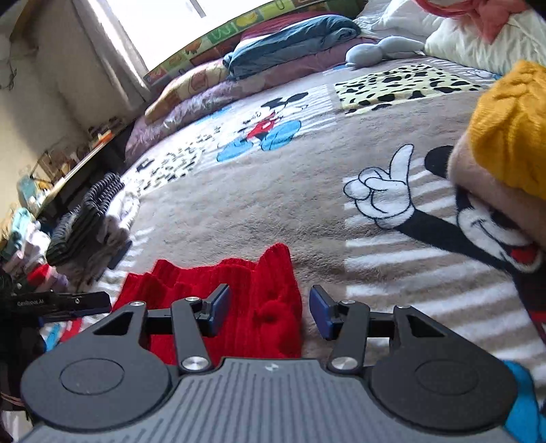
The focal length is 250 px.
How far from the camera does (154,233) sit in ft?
1.27

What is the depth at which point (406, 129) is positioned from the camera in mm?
284

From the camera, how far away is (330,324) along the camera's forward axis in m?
0.09

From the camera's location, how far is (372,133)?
0.31m

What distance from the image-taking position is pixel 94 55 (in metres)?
1.14

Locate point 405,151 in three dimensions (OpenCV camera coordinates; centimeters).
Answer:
(15.6, -8.9, 25.4)

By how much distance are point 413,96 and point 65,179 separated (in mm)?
1641

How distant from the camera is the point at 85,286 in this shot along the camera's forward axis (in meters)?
0.39

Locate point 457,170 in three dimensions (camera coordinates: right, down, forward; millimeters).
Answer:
(165, -52, 175)

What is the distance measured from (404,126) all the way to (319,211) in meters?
0.19

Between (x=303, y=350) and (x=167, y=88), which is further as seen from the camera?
(x=167, y=88)

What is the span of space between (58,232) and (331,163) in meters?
0.56

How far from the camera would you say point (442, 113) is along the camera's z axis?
0.889 feet

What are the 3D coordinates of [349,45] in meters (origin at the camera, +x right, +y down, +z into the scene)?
(0.303, -0.702, 0.747)

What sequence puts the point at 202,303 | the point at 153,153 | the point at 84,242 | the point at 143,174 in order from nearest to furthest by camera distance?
the point at 202,303 → the point at 84,242 → the point at 143,174 → the point at 153,153

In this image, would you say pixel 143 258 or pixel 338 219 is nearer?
pixel 338 219

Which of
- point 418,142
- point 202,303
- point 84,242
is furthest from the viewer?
point 84,242

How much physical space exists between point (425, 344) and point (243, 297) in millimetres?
154

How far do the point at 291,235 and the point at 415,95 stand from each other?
34.4cm

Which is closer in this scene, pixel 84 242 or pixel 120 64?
pixel 84 242

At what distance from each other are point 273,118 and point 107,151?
6.148ft

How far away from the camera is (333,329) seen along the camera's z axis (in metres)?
0.09

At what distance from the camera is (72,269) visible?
429 mm
